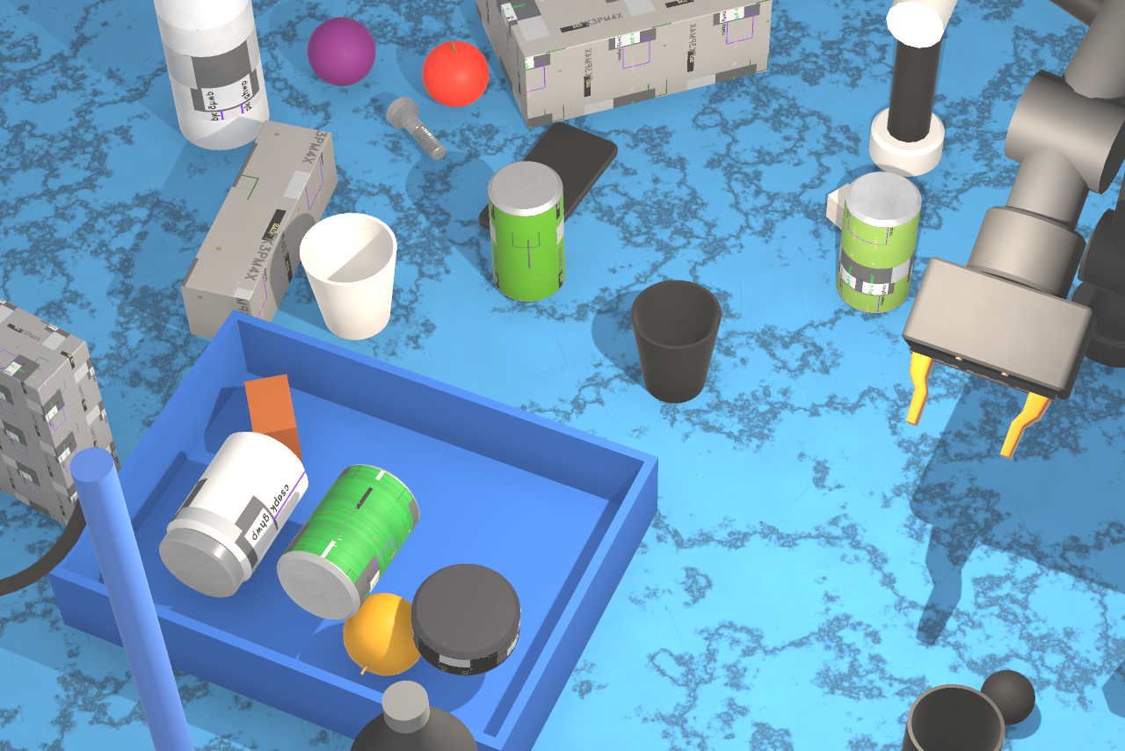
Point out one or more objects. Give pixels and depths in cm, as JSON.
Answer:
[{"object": "block", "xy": [273, 411], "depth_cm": 202.1}, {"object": "cup", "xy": [351, 273], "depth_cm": 215.2}]

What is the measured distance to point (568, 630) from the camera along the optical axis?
1.853 metres

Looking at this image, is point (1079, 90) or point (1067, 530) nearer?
point (1079, 90)

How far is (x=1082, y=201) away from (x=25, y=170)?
3.490ft

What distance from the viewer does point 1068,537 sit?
6.499ft

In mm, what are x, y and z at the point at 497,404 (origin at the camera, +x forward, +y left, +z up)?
(1987, 55, -25)

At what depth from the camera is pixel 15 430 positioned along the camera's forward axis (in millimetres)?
1930

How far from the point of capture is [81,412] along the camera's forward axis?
6.307ft

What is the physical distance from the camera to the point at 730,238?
2200 millimetres

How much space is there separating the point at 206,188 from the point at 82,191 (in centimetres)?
11.8

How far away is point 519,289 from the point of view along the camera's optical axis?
2140 millimetres

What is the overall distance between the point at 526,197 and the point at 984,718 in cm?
61.4

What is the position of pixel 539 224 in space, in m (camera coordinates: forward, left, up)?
(2.075, 0.020, 0.132)

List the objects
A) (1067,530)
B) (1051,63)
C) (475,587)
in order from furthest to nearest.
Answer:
(1051,63)
(1067,530)
(475,587)

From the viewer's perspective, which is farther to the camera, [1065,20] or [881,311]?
[1065,20]

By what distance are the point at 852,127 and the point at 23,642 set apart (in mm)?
920

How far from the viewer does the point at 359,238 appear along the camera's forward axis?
2.125 metres

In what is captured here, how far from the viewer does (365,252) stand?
213.5 cm
